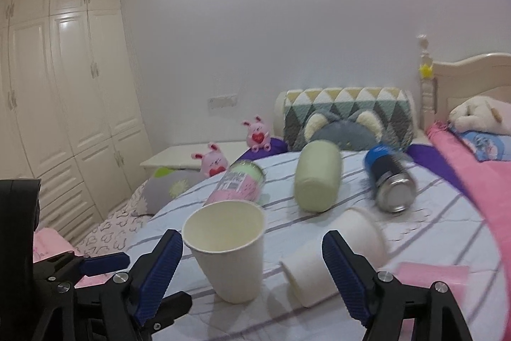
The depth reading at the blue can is 242 millimeters.
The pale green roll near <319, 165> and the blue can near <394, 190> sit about 112 millimeters from each other.
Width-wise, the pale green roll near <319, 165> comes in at 67 millimeters.
